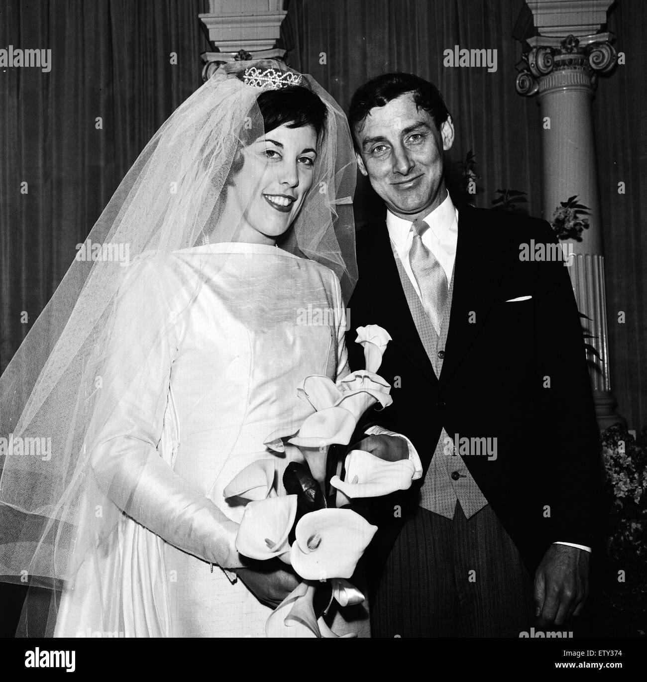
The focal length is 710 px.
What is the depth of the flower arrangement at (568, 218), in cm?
363.3
